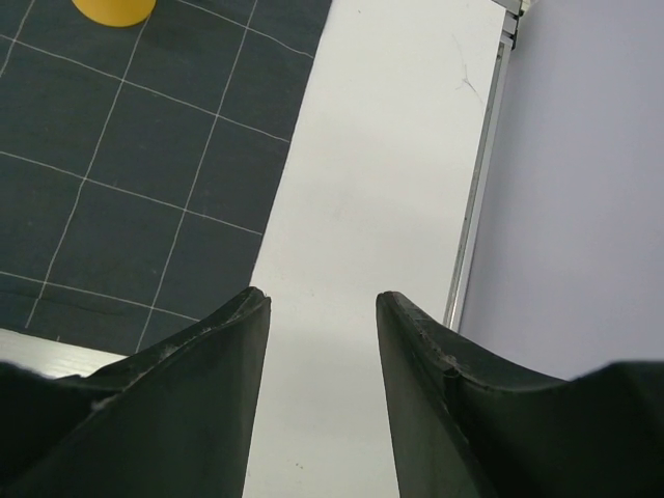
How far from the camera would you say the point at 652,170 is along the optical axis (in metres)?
0.305

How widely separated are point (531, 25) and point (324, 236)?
1.276 ft

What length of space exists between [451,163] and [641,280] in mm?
227

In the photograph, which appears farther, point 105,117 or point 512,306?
point 512,306

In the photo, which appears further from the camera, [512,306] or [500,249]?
[500,249]

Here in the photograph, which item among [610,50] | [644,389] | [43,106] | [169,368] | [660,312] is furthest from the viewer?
[610,50]

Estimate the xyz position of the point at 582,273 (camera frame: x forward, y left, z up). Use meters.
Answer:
(0.341, -0.214, -0.023)

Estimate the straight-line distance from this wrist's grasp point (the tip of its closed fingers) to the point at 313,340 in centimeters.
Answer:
26.1

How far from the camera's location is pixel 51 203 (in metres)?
0.343

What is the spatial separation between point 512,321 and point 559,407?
400mm

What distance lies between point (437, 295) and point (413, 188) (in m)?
0.119

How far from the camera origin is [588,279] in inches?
13.14

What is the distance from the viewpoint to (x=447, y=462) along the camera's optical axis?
6.9 cm

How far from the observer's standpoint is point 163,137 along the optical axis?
37.5cm

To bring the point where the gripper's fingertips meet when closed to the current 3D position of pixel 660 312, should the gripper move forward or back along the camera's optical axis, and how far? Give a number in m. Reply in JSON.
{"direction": "forward", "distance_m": 0.124}

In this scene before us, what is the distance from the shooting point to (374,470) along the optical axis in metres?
0.406

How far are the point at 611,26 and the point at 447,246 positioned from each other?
26.0cm

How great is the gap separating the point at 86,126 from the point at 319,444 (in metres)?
0.363

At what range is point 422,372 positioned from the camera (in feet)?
0.274

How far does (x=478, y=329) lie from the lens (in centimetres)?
44.9

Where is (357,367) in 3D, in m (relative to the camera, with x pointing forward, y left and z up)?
(0.410, -0.028, -0.123)

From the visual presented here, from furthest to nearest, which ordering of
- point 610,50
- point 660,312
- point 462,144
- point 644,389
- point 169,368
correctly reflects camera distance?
point 462,144
point 610,50
point 660,312
point 169,368
point 644,389

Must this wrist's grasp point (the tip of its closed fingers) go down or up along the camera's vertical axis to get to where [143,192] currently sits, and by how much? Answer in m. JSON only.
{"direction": "up", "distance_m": 0.067}

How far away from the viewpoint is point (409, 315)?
10.9 cm

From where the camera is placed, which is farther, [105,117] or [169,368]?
[105,117]

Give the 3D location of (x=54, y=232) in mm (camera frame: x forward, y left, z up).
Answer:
(342, 233, 11)

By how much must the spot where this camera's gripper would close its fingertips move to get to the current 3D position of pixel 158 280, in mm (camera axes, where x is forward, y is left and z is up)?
(212, 150, -13)
